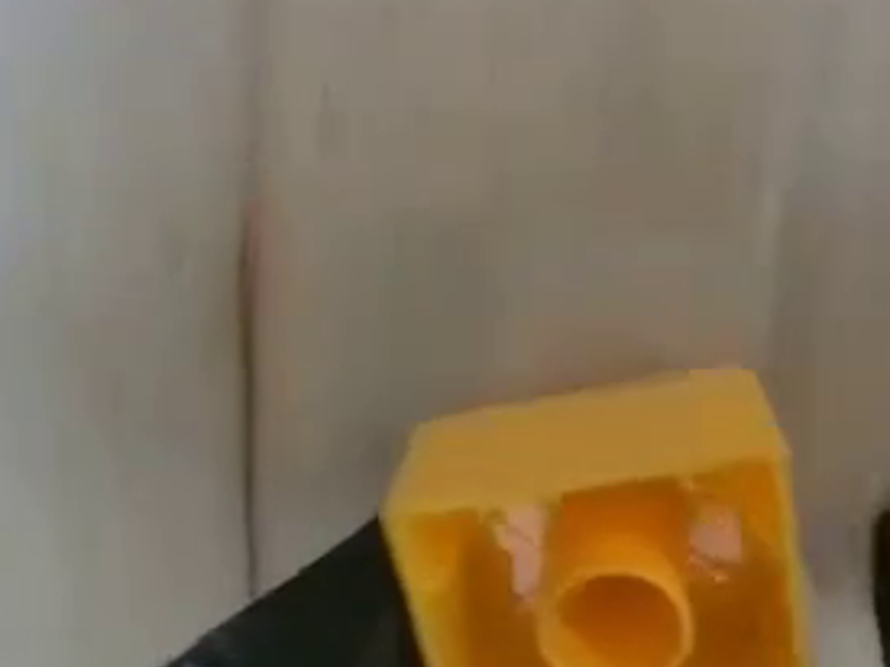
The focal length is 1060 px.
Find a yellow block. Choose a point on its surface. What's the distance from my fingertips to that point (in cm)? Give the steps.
Where the fingertips would meet: pixel (685, 555), depth ≈ 10.9 cm
Yellow block: pixel (590, 509), depth ≈ 8.1 cm
Forward = object depth - fingertip depth = 8.1 - 10.9 = -2.8 cm
Right of the fingertips ≈ -1.0 cm
Down from the fingertips ≈ -0.8 cm
Straight-line distance = √(forward² + right² + down²) = √((-2.8)² + (-1.0)² + (-0.8)²) = 3.1 cm
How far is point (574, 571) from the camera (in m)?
0.077
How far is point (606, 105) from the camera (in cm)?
9.0
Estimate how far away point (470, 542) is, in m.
0.083
